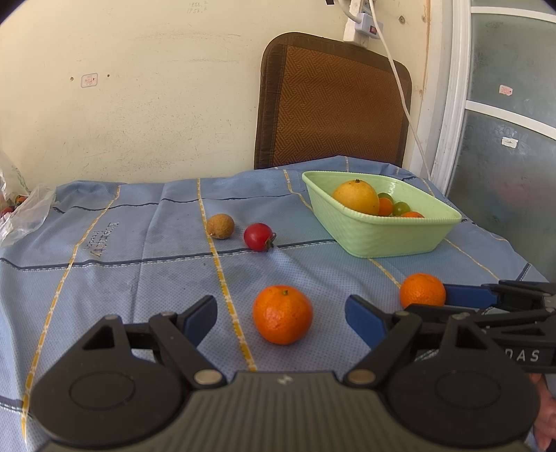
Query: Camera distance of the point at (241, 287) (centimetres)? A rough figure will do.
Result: Around 20 cm.
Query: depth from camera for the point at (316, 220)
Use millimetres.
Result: 333 mm.
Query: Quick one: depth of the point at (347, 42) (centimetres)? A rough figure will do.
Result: Close to 42 cm.
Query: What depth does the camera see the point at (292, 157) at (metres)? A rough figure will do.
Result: The depth is 0.50 m.
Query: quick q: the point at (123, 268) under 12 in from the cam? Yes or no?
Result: Yes.
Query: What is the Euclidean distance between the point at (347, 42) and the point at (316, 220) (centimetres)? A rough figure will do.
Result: Somewhere around 39 cm.
